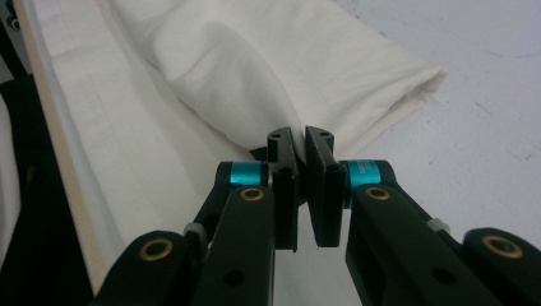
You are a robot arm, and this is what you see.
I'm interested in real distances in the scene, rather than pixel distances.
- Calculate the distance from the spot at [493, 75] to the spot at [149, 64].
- 10.0 inches
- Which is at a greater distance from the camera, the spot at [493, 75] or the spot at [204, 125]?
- the spot at [493, 75]
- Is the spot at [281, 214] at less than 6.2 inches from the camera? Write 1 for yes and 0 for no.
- 1
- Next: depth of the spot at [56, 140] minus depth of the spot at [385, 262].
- 4.1 inches
